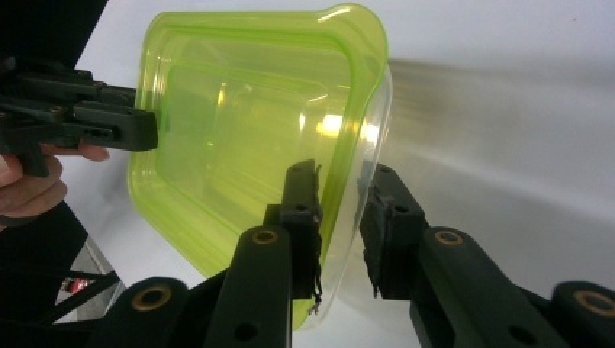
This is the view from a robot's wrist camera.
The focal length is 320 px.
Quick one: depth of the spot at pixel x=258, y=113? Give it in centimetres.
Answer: about 16.3 centimetres
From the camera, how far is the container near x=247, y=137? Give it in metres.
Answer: about 0.167 metres
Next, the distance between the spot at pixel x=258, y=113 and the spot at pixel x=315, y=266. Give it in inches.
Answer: about 4.1 inches
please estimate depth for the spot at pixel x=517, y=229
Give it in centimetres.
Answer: about 11.6 centimetres
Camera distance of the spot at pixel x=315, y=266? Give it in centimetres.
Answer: about 7.7 centimetres
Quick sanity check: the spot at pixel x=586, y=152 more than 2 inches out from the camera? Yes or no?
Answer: yes
